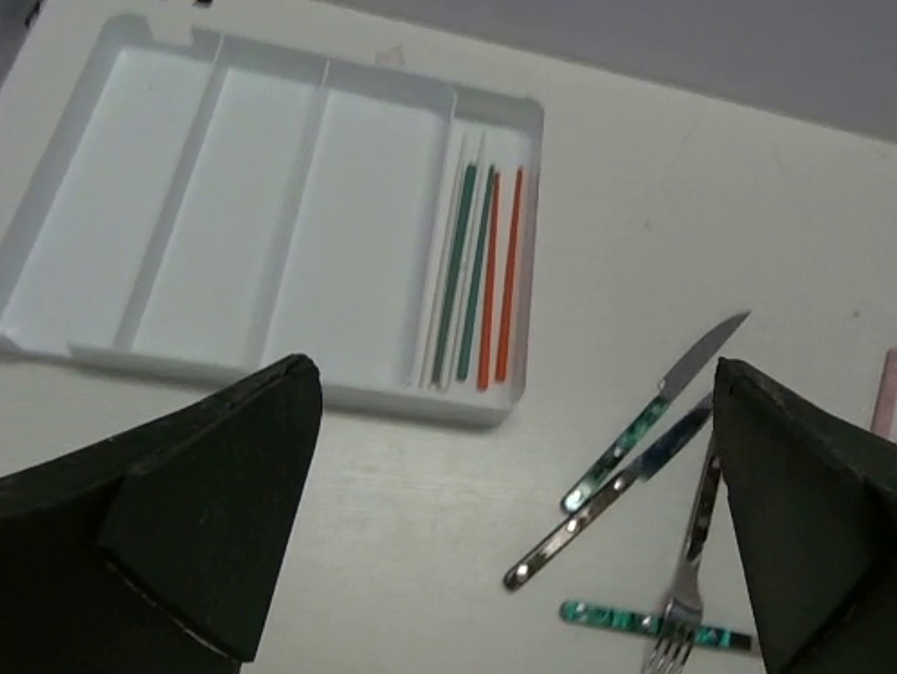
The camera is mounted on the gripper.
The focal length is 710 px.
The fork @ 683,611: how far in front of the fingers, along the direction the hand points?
5.2cm
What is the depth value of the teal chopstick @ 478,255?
54.9cm
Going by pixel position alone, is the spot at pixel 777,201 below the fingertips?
no
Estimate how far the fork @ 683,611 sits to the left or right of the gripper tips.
right: 10.1cm
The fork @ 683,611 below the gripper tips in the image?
yes
